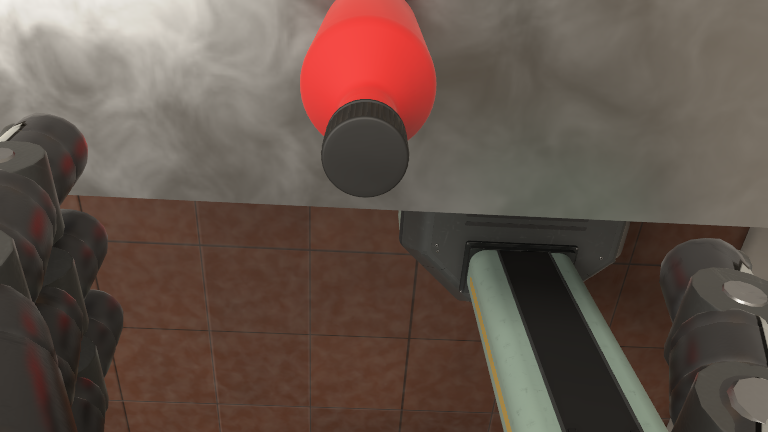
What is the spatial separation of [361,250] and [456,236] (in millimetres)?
387

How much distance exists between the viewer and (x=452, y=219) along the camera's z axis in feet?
4.009

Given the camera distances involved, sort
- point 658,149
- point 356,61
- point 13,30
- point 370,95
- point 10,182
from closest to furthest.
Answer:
1. point 10,182
2. point 370,95
3. point 356,61
4. point 13,30
5. point 658,149

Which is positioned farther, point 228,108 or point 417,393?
point 417,393

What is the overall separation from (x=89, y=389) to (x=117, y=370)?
1.859 meters

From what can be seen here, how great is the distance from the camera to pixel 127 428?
1.869 meters

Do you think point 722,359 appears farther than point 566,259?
No

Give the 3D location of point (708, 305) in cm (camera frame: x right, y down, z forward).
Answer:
(6.3, 1.7, 10.9)

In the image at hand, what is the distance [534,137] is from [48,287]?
1.319ft

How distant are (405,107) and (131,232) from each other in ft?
4.737

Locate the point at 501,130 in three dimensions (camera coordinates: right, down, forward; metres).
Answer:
(0.094, -0.068, 0.450)

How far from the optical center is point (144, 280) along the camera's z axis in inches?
62.69

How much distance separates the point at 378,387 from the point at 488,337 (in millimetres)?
852

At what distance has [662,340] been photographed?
1.719 m

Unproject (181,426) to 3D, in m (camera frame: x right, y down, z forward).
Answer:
(-0.673, 0.699, 1.867)

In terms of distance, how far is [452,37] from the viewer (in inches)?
16.37

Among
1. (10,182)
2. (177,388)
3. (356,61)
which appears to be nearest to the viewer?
(10,182)

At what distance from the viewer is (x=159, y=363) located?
1738 mm

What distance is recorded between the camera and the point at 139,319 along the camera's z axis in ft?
5.436

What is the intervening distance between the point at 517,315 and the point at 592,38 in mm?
698

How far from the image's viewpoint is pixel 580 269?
1286mm

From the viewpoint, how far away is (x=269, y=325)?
167.3 cm

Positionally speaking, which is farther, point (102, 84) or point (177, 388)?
point (177, 388)
